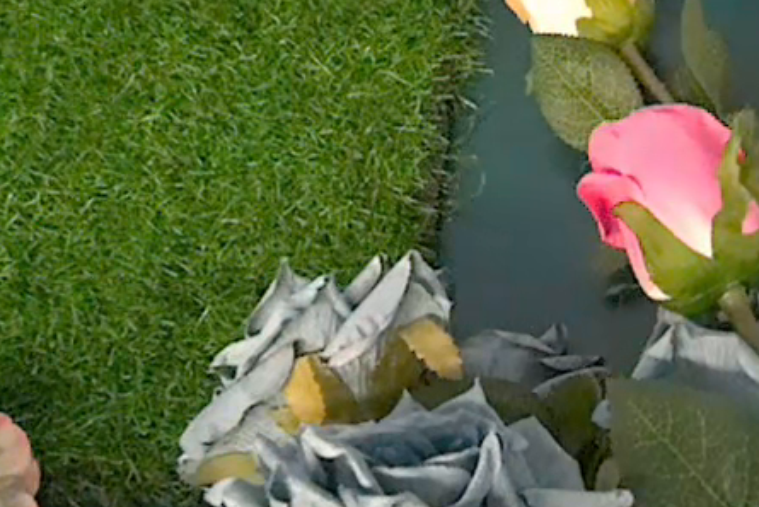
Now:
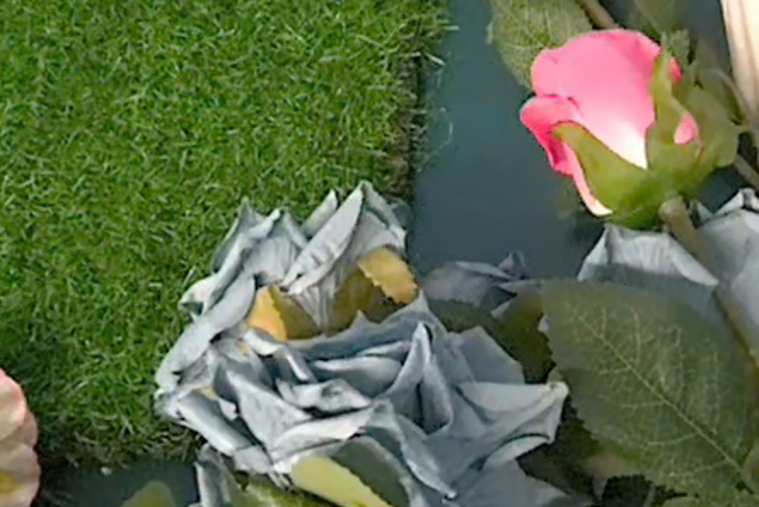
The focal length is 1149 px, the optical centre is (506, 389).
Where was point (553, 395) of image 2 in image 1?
[618, 503]
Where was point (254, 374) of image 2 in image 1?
[311, 476]
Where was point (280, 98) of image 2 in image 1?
[304, 132]
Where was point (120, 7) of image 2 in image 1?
[134, 21]
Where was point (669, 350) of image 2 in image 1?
[734, 457]
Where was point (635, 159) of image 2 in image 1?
[700, 247]
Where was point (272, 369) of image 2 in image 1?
[332, 473]
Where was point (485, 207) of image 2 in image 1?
[519, 265]
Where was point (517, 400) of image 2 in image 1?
out of view
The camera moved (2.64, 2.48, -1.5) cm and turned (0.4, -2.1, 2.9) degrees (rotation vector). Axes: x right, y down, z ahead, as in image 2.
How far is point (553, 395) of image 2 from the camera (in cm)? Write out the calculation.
Match in image 1: (618, 503)
Lens distortion: small
With the camera's turn undone = (618, 503) rotated by (-0.4, 2.1, -2.9) degrees = (667, 505)
Shift in x = 667 - 553 = 114 px
Pixels from centre = 667 - 506 = 161 px
Depth = (focal length * move right - pixels from centre * move ahead) / shift = (1149 * 2.64 - 161 * (-1.5)) / 114 = (3033.36 - (-241.5)) / 114 = 3274.86 / 114 = 28.7 cm
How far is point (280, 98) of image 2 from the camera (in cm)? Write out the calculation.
Match in image 1: (304, 132)
Lens distortion: small, but non-square pixels can throw off triangulation
Depth: about 49.6 cm
